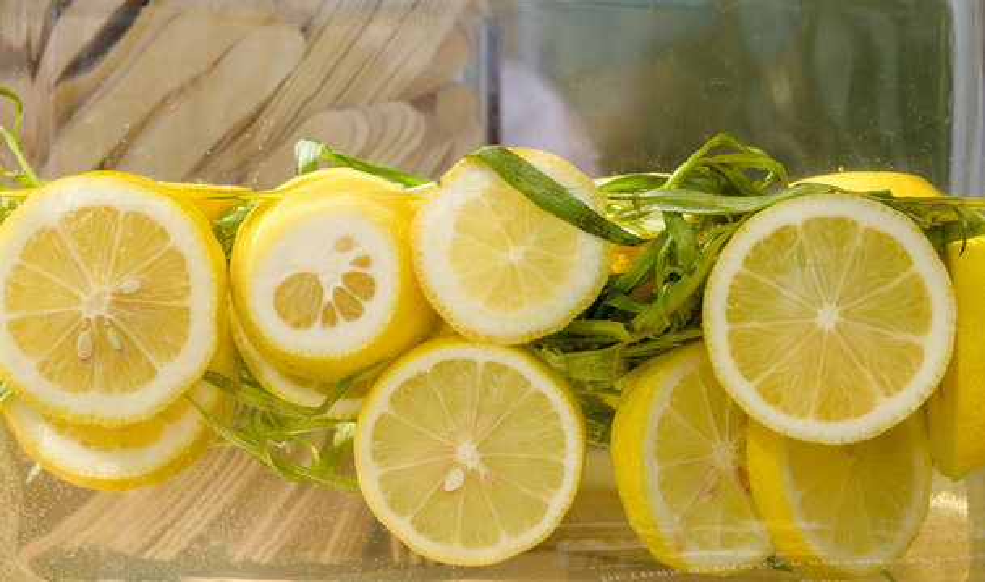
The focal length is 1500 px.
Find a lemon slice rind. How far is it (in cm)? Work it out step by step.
Position in the image: (929, 340)
Edge pixels: (712, 275), (948, 359)
Apparent span = √((948 − 712)² + (359 − 275)²) = 251 px
Physical span ≈ 6.0 cm
Distance from the camera = focal length × physical span / apparent span = 1500 × 6.0 / 251 = 35.9 cm
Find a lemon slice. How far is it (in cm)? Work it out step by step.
Position in the image: (828, 317)
Edge pixels: (709, 278), (948, 356)
Apparent span = √((948 − 709)² + (356 − 278)²) = 251 px
Physical span ≈ 6.0 cm
Distance from the camera = focal length × physical span / apparent span = 1500 × 6.0 / 251 = 35.9 cm
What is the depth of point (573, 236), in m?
0.363
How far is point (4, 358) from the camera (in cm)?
37.1
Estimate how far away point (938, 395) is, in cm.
36.8
